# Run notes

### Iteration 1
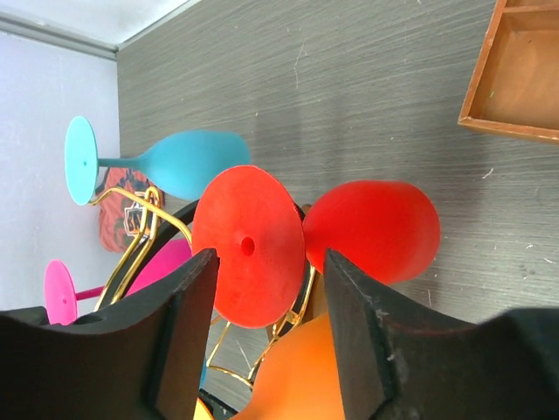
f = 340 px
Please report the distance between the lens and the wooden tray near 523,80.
The depth is 289 mm.

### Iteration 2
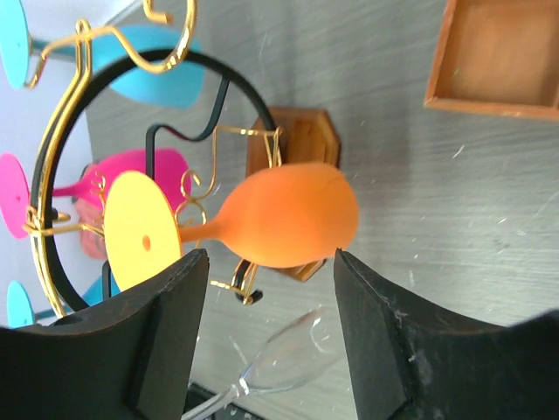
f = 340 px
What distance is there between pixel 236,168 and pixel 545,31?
Roughly 365 mm.

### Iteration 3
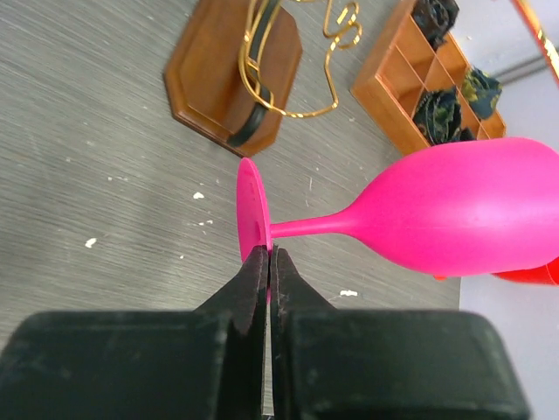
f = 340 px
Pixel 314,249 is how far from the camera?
Pixel 314,249 sits about 424 mm away.
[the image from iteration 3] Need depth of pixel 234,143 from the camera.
Estimated at 311 mm.
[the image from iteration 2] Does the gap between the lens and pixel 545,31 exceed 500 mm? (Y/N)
N
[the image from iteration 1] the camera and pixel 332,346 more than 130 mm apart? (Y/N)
Y
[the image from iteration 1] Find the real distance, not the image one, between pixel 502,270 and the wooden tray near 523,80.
The distance is about 167 mm.
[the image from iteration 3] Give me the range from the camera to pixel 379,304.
I'd estimate 480 mm.
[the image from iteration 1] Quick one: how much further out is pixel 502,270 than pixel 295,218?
It's 171 mm farther away.
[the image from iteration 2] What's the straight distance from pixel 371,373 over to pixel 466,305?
Straight line: 296 mm.
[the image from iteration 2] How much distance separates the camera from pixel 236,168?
Approximately 503 mm.
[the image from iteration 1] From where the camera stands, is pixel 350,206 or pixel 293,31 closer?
Pixel 350,206 is nearer the lens.
